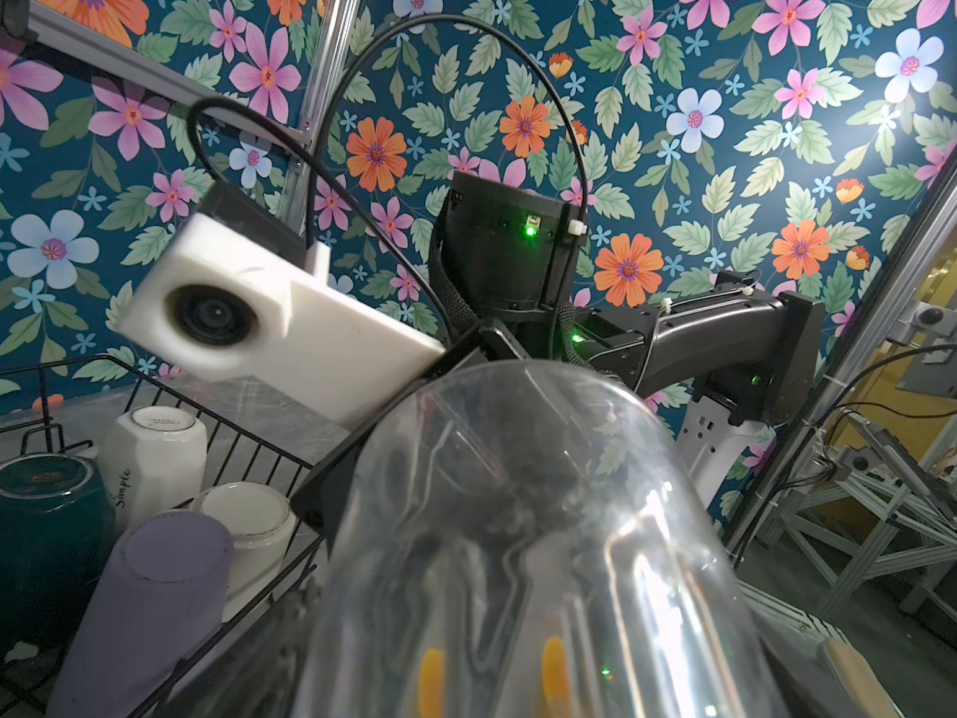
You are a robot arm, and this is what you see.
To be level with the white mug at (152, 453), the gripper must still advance 23.1 cm.
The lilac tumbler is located 26.4 cm from the end effector's fingertips.
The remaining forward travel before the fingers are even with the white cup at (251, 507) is 22.6 cm.
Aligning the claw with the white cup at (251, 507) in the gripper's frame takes 23.2 cm left and 17.7 cm down.
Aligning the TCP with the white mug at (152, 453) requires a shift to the left.
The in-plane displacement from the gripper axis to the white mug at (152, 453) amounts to 30.4 cm left and 12.5 cm down.
